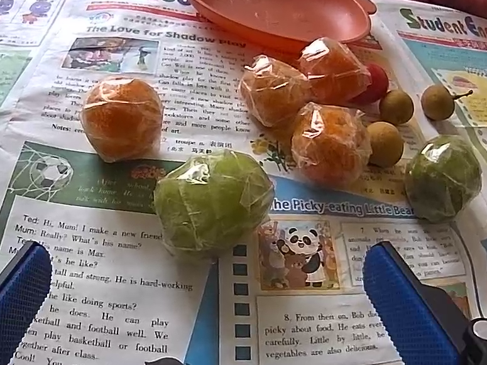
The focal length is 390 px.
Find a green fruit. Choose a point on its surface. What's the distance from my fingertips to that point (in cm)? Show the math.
Where the fingertips would meet: pixel (204, 244), depth: about 13.1 cm
Green fruit: pixel (212, 203), depth: about 14.1 cm
Ahead = object depth - fingertip depth = 14.1 - 13.1 = 1.0 cm
Right of the fingertips: about 0.3 cm
Down from the fingertips: about -1.3 cm
Distance = sqrt(ahead^2 + right^2 + down^2) = sqrt(1.0^2 + 0.3^2 + (-1.3)^2) = 1.7 cm
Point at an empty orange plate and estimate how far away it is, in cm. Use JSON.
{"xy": [325, 28], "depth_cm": 30.0}
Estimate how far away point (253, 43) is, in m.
0.263
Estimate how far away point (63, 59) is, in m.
0.239
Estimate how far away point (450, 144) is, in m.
0.178
